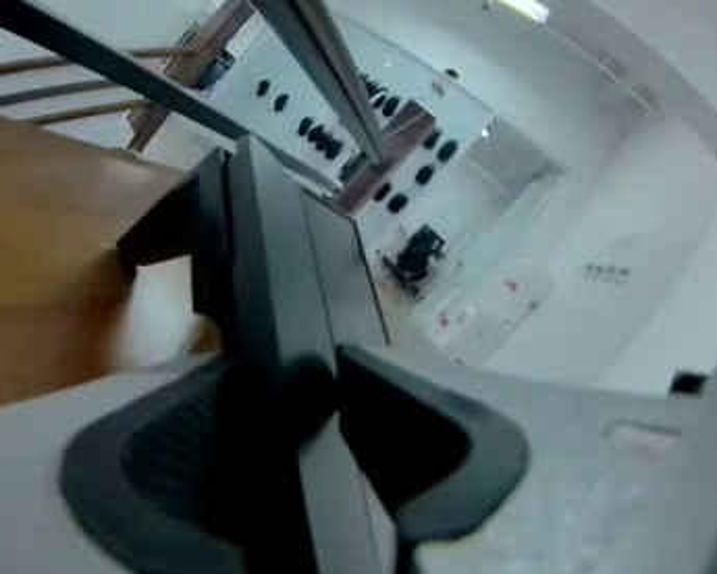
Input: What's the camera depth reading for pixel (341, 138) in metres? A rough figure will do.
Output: 3.5m
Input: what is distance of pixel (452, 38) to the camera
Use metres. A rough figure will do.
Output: 3.0m
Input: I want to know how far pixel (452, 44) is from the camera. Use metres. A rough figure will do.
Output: 3.0m
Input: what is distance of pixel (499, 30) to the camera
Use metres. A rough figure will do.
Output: 2.8m
